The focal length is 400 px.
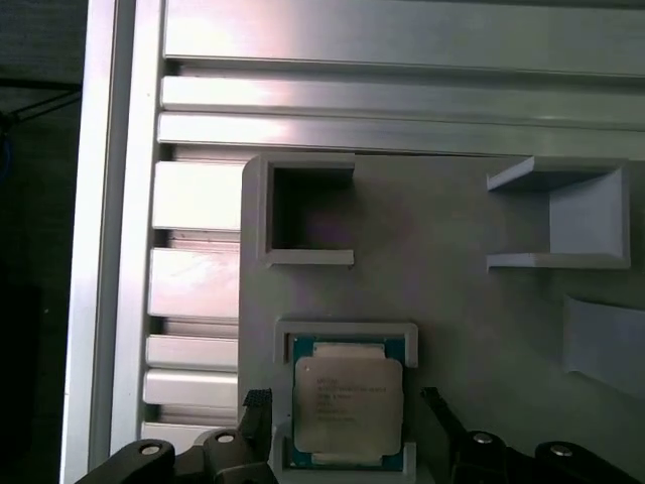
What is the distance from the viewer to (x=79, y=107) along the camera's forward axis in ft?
3.474

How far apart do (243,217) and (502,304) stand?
119 millimetres

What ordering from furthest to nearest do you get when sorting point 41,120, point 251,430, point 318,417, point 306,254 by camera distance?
point 41,120, point 318,417, point 306,254, point 251,430

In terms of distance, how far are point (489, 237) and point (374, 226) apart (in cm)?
5.0

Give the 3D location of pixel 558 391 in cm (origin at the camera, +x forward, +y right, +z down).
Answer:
(17.1, 10.3, 6.3)

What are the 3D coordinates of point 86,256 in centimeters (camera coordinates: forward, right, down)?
(18.3, -10.8, 0.5)

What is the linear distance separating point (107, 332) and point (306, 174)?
0.392ft

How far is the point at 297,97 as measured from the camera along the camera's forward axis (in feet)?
0.605

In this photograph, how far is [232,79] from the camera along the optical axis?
18.6 centimetres

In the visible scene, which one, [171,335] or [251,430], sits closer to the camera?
[251,430]

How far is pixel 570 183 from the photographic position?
0.504ft

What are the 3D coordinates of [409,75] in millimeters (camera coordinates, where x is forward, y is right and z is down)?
(185, 41, -79)

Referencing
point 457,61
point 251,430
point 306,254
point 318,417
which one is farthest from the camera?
point 457,61

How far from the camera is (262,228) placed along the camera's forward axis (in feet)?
0.444

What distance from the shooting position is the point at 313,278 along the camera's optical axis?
17.4 cm

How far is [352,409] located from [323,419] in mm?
12

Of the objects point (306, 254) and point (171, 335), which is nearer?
point (306, 254)

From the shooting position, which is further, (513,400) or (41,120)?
(41,120)

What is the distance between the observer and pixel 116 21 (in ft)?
0.609

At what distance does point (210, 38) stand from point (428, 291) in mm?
153

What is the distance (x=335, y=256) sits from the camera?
13.5cm

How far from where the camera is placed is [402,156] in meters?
0.176

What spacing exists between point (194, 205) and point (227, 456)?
0.116 metres
